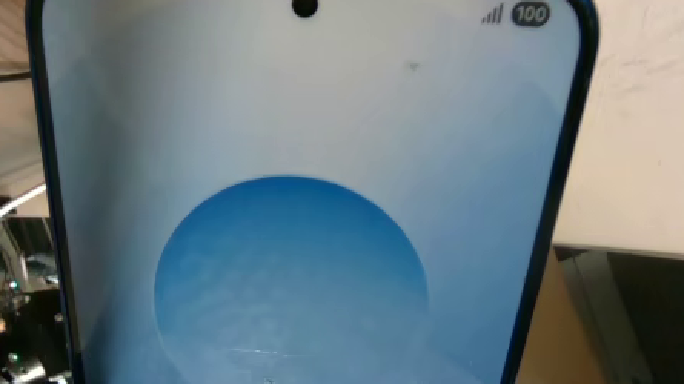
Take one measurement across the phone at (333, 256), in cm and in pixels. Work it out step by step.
Actual span ≈ 7.9 cm
Edges: (59, 256), (544, 256)
Span in pixels = 544 - 59 = 485 px
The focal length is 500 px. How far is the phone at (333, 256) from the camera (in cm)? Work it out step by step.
Depth = focal length · actual span / span in pixels = 500 · 7.9 / 485 = 8.1 cm
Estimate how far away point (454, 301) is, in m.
0.083
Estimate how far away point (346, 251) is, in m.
0.081
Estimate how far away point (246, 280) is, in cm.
8.3
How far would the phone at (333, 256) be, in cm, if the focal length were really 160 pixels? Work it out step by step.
Depth = focal length · actual span / span in pixels = 160 · 7.9 / 485 = 2.6 cm
